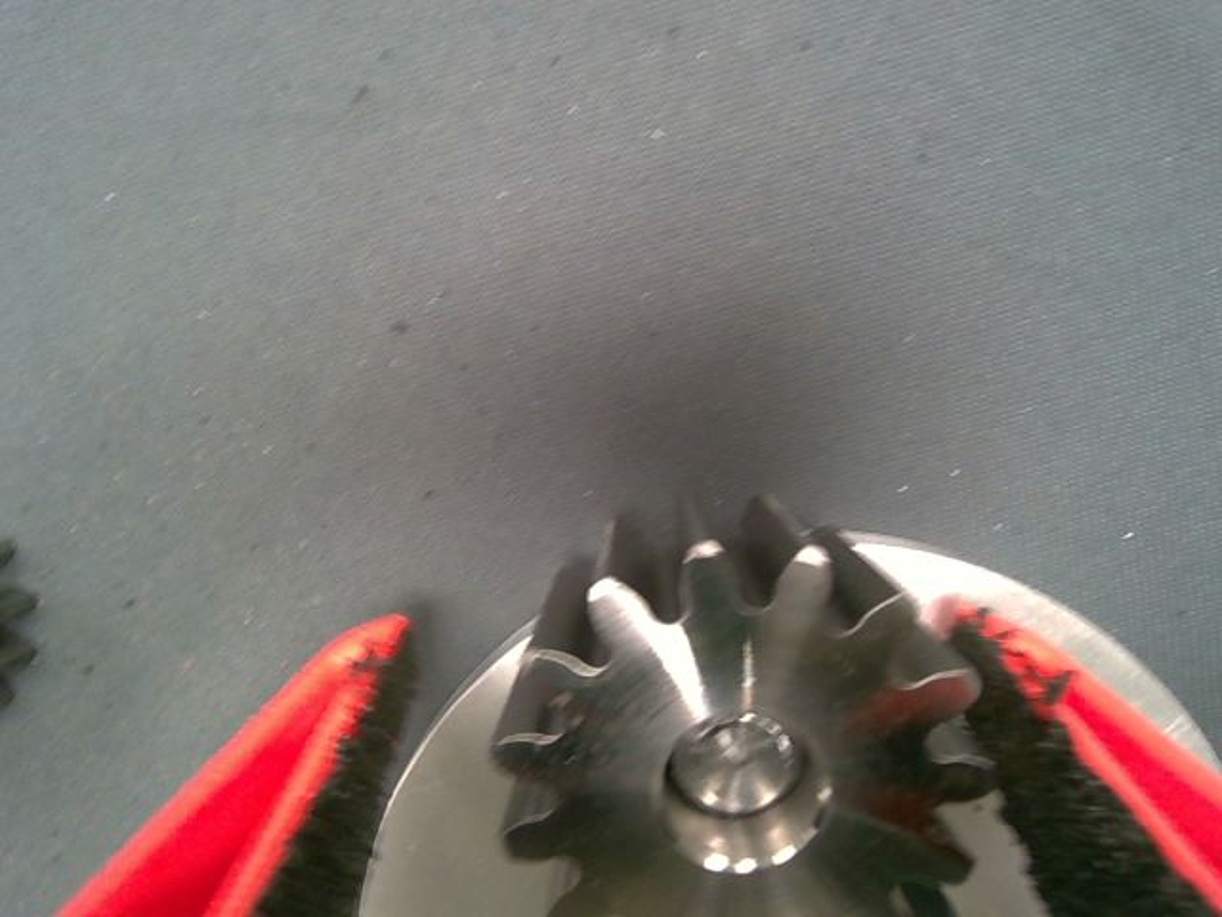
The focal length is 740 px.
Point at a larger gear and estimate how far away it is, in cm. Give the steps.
Pixel: (736, 736)
Opposite edges: (506, 708), (965, 708)
Size in the image = 965 - 506 = 459 px
Physical size ≈ 4.5 cm
Distance = focal length * physical size / size in the image = 740 * 4.5 / 459 = 7.3 cm
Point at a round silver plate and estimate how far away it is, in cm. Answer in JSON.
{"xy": [459, 801], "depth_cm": 10.9}
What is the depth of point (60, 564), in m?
0.11
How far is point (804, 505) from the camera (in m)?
0.11
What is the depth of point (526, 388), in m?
0.11
